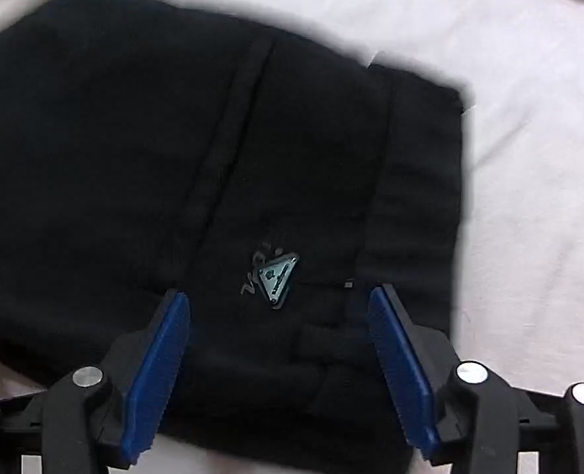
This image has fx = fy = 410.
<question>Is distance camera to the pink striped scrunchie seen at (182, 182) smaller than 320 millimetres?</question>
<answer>no pink striped scrunchie in this image</answer>
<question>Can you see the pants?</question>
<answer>yep</answer>
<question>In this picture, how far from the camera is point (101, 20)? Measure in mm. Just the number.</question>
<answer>205</answer>
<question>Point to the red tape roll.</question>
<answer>red tape roll not found</answer>
